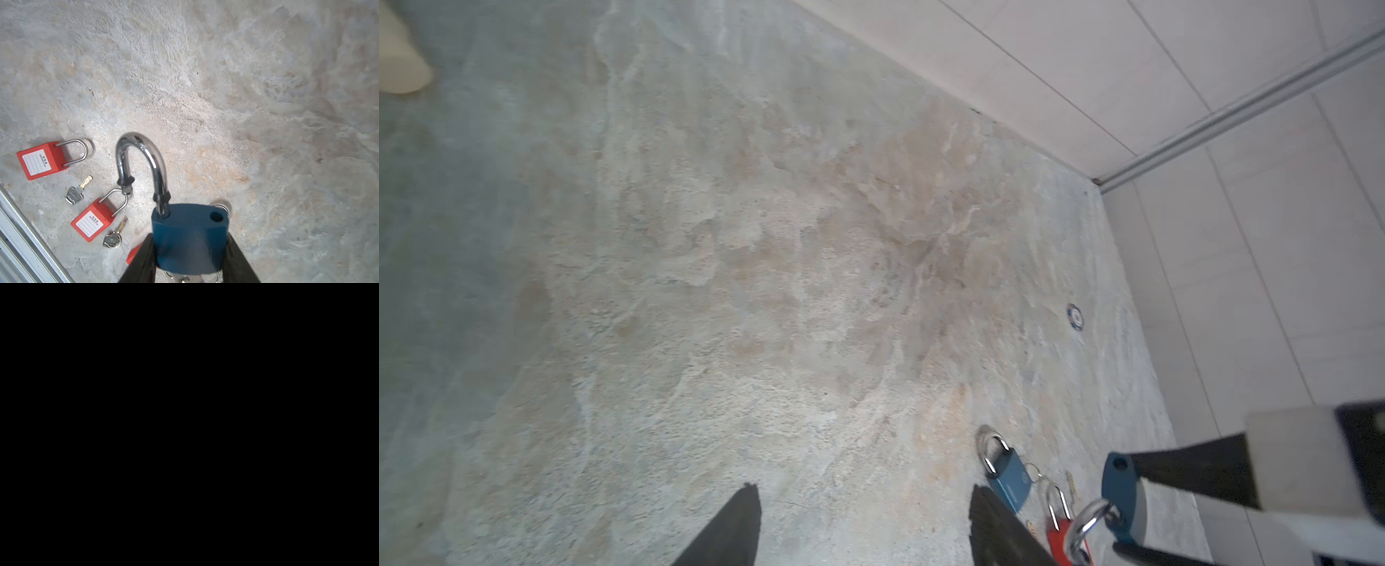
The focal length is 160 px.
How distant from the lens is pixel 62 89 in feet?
0.710

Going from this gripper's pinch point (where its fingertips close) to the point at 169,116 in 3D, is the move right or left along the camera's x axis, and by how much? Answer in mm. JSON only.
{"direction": "left", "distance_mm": 25}

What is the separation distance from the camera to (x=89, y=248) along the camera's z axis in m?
0.242

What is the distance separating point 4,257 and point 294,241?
1.538ft

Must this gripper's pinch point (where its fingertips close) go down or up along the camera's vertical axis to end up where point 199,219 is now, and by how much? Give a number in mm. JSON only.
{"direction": "up", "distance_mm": 23}

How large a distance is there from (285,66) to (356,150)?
0.163 metres

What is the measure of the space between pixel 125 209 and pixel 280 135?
0.255 metres

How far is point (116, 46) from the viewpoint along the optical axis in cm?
21.4

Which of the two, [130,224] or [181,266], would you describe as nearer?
[181,266]

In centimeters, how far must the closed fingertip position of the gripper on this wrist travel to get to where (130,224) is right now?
18.7

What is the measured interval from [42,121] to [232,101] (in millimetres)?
267

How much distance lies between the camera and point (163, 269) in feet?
0.238

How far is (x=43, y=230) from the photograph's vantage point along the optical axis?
235 mm

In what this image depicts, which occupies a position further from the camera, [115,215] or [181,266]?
[115,215]

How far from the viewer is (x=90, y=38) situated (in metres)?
0.212

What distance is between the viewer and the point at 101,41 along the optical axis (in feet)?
0.698

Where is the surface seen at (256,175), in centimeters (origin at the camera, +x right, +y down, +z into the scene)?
(10.2, 5.0, 24.2)

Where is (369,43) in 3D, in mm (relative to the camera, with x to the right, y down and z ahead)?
(239, -121, 231)

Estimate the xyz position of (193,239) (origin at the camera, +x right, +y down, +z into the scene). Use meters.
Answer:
(0.002, 0.041, 0.069)

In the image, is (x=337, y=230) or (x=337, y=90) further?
(x=337, y=230)

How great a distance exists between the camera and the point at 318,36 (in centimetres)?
22.7

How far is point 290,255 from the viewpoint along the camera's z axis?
0.259m

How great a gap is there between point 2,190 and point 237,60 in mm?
384

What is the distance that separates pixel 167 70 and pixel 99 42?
0.303 ft

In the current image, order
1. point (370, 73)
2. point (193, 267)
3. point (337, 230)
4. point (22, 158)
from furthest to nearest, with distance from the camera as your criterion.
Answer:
point (337, 230)
point (370, 73)
point (22, 158)
point (193, 267)

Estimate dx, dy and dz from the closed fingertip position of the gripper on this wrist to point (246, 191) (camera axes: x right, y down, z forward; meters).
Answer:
(0.091, 0.016, 0.154)

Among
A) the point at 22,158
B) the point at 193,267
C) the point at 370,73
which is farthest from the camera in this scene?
the point at 370,73
